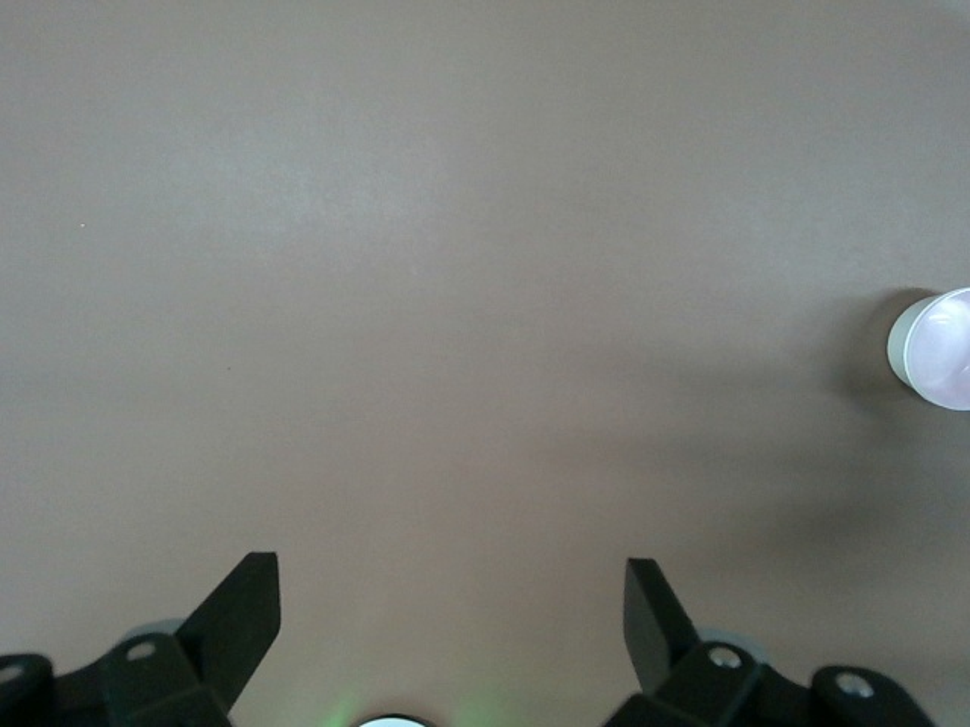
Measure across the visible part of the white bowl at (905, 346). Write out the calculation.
True size ~ 10.2 cm
Edge pixels: (928, 299), (928, 402)
Size in the image = 402 - 299 = 103 px
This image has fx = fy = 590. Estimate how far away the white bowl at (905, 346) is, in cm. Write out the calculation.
Depth = focal length * true size / size in the image = 590 * 10.2 / 103 = 58.4 cm
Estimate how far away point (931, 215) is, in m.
0.59
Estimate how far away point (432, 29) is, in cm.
56.6
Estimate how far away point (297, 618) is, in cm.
67.4
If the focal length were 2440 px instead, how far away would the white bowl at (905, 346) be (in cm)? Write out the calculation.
Depth = focal length * true size / size in the image = 2440 * 10.2 / 103 = 241.6 cm
